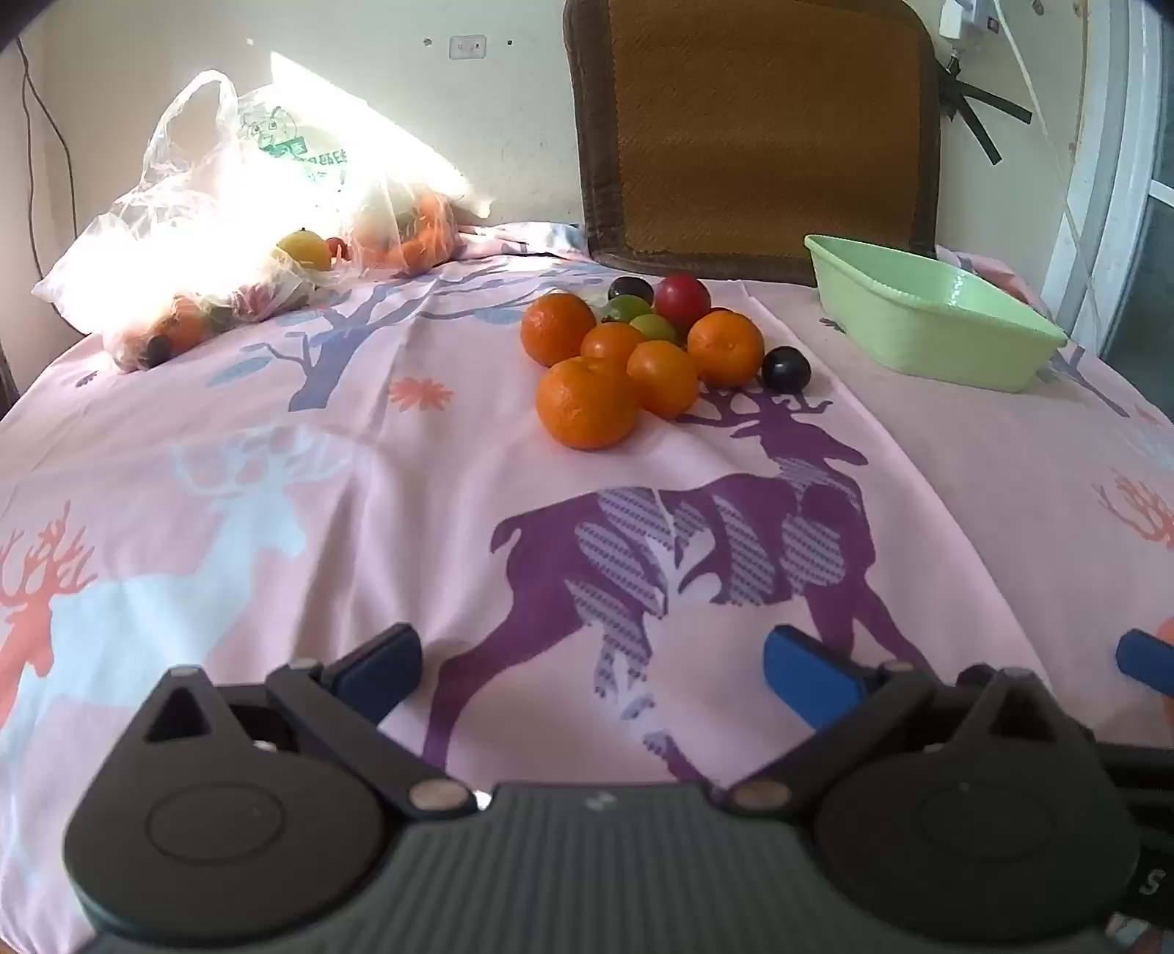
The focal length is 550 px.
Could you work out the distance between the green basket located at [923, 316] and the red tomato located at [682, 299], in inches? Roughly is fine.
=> 6 in
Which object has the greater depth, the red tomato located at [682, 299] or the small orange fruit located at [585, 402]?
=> The red tomato
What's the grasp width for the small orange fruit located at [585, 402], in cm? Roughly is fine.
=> 4 cm
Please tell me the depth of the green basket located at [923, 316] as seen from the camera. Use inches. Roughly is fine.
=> 10 in
